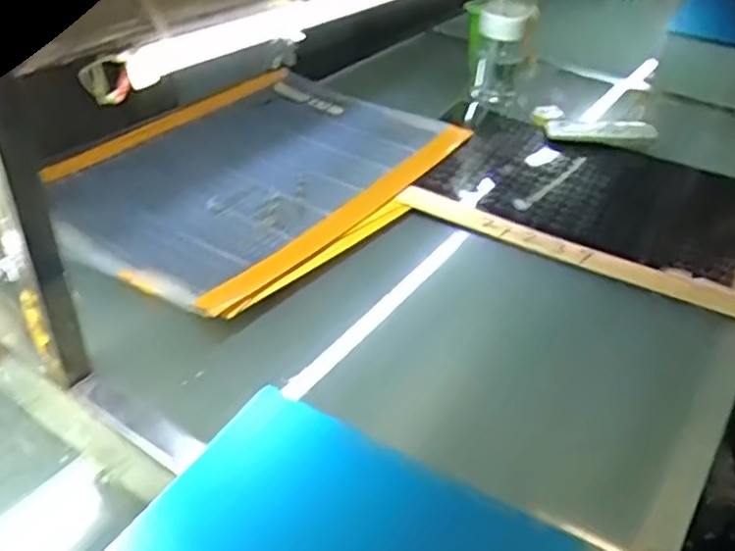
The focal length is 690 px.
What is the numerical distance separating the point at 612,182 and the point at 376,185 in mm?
429

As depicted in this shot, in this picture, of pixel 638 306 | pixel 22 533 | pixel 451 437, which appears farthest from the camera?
pixel 451 437

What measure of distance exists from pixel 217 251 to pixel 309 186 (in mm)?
178

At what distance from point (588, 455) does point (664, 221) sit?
493 mm

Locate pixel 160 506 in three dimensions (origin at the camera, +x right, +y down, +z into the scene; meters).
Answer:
(-0.169, 0.189, 0.566)

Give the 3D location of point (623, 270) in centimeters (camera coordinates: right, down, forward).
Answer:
(30.6, -0.6, 82.9)

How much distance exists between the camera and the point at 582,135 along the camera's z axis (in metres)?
1.122

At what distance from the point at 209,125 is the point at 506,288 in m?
0.572

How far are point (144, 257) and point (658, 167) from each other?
0.801 metres

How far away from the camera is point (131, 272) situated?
76.3 cm

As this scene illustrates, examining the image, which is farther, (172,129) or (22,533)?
(172,129)

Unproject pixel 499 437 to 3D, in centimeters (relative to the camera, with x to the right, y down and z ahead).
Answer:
(18.6, 22.8, 97.3)

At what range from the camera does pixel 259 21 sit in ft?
2.111

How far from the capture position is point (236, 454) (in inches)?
22.96

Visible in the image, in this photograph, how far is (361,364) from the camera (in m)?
1.027

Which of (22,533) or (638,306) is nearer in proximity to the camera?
(22,533)

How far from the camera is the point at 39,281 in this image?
1.825 feet

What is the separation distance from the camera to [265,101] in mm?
1213

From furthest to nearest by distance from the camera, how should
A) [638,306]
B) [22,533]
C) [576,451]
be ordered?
[576,451]
[638,306]
[22,533]

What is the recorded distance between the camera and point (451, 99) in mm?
1394

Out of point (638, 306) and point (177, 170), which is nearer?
point (638, 306)

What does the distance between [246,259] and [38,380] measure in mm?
251

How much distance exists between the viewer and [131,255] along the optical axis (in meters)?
0.790
